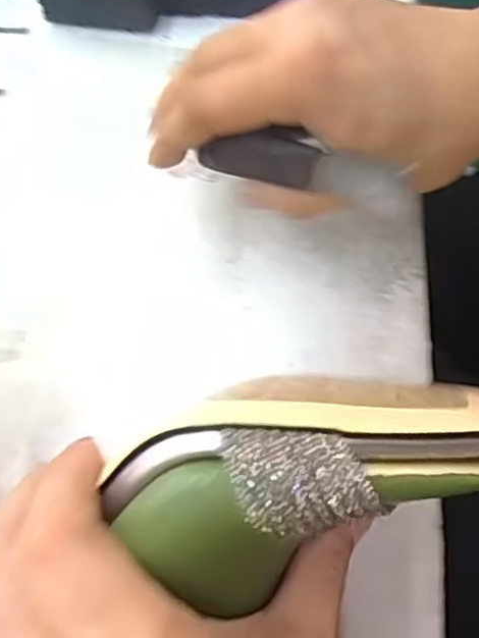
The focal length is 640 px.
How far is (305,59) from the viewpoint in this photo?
0.216 m

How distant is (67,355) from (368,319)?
5.73 inches

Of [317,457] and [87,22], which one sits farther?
[87,22]

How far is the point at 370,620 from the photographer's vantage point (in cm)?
26.8

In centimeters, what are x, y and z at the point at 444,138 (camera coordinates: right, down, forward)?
(7.8, -6.8, 23.2)

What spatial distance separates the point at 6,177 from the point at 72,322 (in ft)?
0.463

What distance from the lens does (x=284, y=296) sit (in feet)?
1.054

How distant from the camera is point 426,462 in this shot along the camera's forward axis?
0.187m

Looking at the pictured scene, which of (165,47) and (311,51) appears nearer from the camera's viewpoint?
(311,51)

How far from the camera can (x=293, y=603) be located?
21.6 cm

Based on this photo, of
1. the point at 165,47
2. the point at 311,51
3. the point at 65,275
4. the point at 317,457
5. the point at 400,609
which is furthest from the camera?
the point at 165,47

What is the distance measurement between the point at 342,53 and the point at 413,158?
49 mm

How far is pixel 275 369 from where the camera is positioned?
0.309m

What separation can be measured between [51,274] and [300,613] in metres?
0.222

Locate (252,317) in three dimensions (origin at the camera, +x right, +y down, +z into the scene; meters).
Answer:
(0.007, -0.002, 0.319)

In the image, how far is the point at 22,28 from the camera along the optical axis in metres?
0.480

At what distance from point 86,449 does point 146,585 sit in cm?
4.9

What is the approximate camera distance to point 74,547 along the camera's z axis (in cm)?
17.6

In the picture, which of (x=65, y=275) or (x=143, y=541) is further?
(x=65, y=275)

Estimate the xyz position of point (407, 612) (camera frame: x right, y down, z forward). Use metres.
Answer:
(0.067, 0.113, 0.270)

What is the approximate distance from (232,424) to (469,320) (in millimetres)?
316

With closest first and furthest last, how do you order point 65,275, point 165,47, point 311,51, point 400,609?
point 311,51 → point 400,609 → point 65,275 → point 165,47

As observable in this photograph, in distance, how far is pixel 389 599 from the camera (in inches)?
10.67
